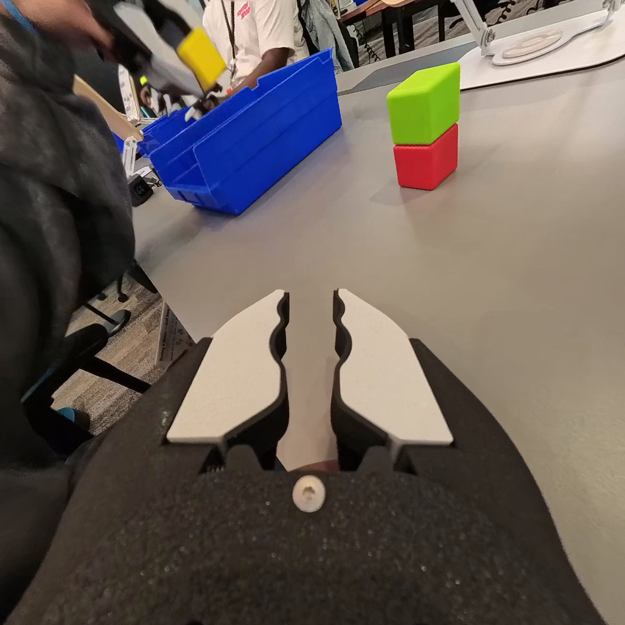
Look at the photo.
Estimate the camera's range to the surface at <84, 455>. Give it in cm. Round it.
32
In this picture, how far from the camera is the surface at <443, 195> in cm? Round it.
24
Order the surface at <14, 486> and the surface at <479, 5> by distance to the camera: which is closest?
surface at <14, 486>
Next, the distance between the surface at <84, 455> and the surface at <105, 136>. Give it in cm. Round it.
41
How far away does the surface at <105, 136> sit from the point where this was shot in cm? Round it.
34
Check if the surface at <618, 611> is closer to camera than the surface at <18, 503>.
yes
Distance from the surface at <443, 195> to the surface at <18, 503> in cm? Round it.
45
